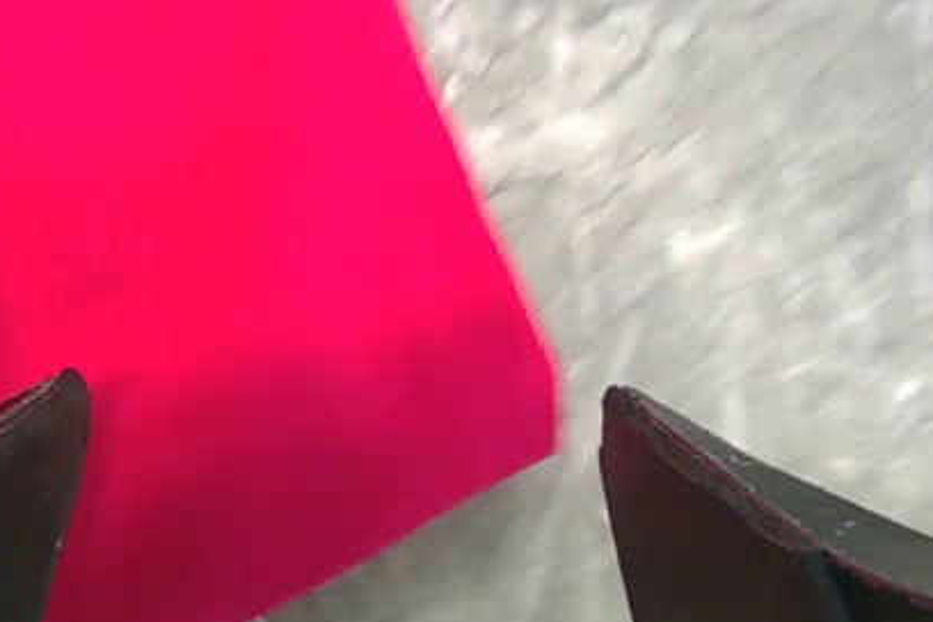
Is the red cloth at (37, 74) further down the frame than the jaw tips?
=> No
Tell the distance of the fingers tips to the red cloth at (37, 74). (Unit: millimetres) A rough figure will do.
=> Approx. 90 mm
